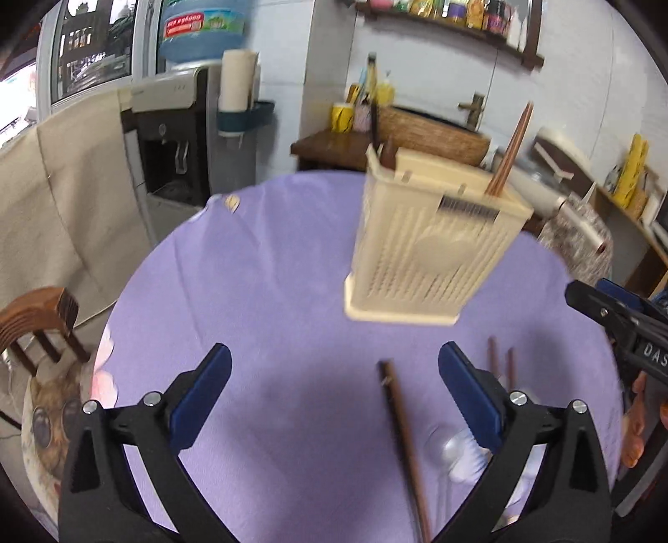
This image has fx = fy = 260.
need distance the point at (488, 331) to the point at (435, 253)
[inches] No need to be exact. 6 inches.
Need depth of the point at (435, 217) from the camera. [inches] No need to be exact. 7 inches.
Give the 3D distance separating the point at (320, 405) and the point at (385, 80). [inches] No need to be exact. 43 inches.
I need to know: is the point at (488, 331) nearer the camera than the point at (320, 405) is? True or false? False.
